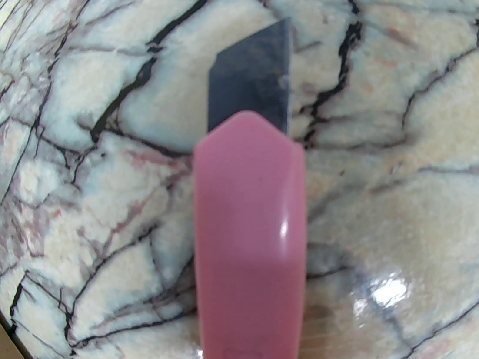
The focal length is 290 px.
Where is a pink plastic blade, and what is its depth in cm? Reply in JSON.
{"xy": [248, 167], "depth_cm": 5.9}
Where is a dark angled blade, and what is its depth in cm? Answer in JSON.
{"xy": [250, 73], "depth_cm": 7.9}
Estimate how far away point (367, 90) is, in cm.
7.9
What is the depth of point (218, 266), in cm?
6.5
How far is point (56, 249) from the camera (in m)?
0.103
